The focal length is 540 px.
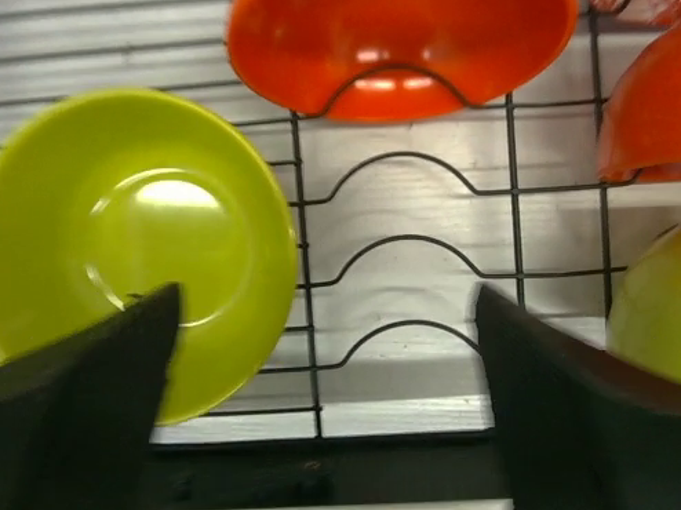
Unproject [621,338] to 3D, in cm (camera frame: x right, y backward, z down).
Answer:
(10.1, -19.2, 3.0)

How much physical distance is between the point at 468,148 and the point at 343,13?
8.2 centimetres

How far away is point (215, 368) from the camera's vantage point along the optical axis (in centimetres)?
21.8

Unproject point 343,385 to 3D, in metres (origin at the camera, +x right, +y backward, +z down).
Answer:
(0.002, -0.253, 0.060)

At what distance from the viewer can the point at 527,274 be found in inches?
9.43

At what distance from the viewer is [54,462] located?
8.7cm

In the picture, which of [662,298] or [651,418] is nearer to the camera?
[651,418]

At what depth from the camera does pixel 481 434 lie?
237 millimetres

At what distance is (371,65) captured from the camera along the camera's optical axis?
0.709 feet

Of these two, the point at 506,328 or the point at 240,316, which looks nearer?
the point at 506,328

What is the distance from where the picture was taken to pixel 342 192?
244mm

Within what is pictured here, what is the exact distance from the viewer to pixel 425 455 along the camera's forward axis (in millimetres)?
222

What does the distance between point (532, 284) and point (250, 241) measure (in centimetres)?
12.8

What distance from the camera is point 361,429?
0.256 metres

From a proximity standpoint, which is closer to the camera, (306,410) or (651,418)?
(651,418)

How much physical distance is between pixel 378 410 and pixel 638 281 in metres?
0.127

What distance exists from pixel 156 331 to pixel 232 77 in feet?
0.501

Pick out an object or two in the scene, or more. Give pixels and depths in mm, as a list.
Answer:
- lime bowl (128, 250): 237 mm
- orange bowl (404, 2): 193 mm
